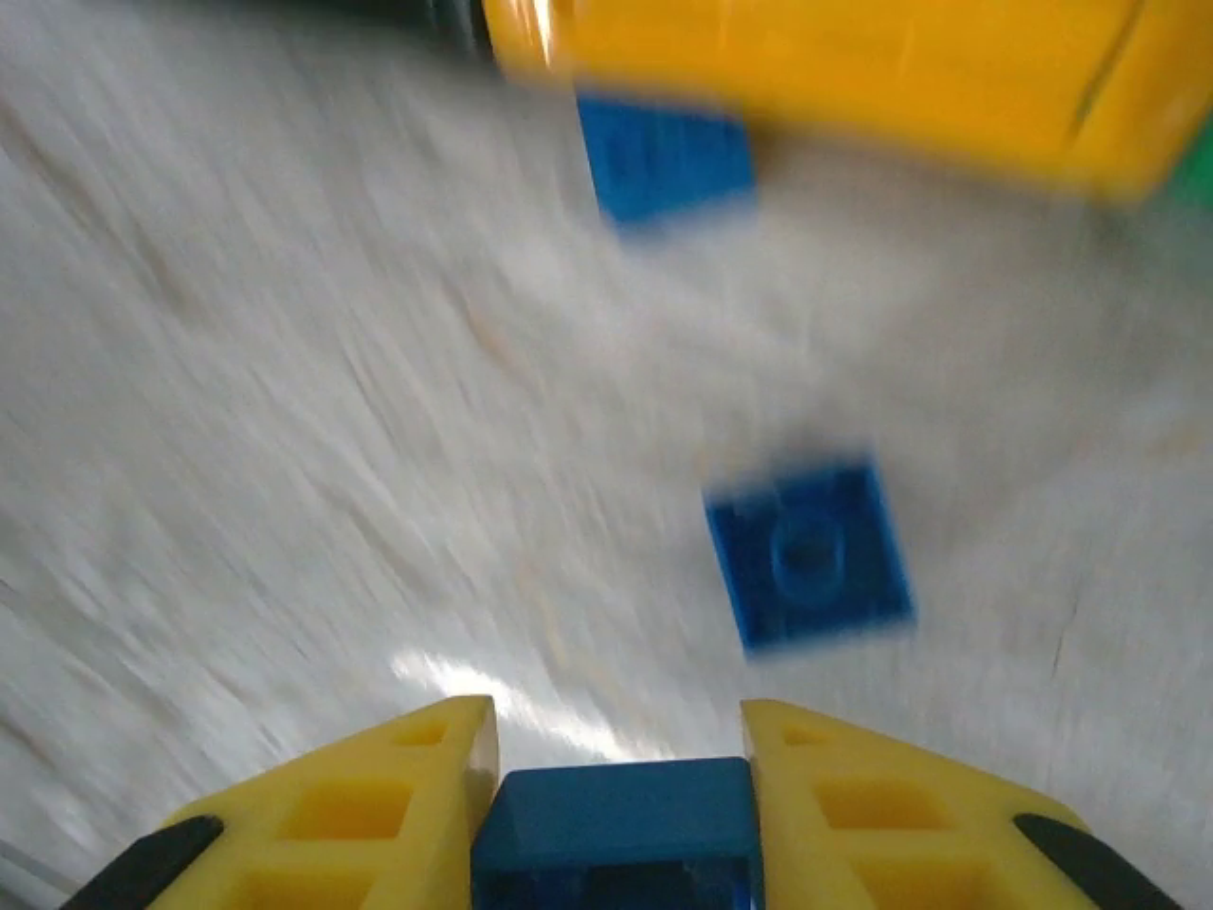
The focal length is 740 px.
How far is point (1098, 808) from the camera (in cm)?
14.3
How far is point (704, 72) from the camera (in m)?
0.131
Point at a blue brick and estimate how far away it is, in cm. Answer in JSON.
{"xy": [616, 835], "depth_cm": 7.0}
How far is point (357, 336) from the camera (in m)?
0.186
